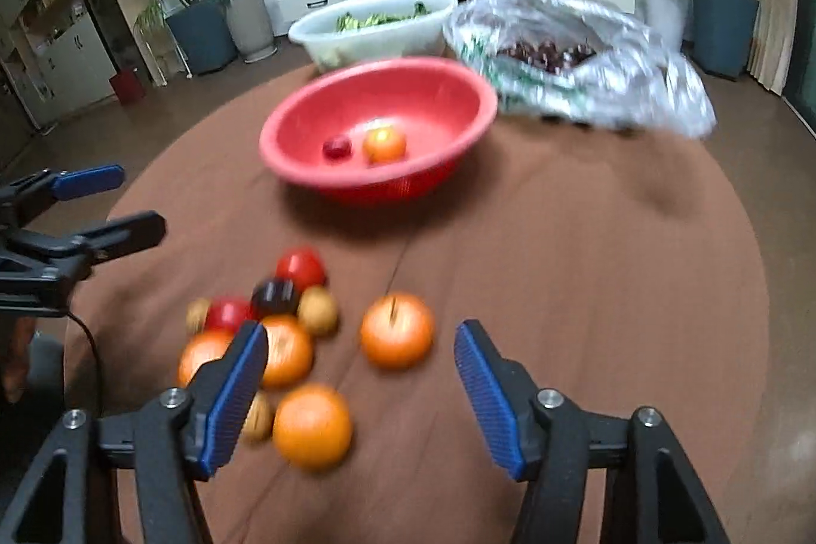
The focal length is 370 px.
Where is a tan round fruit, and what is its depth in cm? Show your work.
Position in the image: (316, 313)
Edge pixels: (312, 335), (324, 288)
Size in the image = √((324 - 312)² + (335 - 288)²) = 49 px
Actual size ≈ 2.8 cm
Distance = focal length × actual size / size in the image = 370 × 2.8 / 49 = 21.1 cm
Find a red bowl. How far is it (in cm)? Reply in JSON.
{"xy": [442, 105], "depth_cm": 31.8}
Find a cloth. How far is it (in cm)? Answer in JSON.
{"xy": [605, 259], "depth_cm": 19.8}
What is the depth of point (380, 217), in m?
0.273
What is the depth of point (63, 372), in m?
0.231
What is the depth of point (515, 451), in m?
0.062
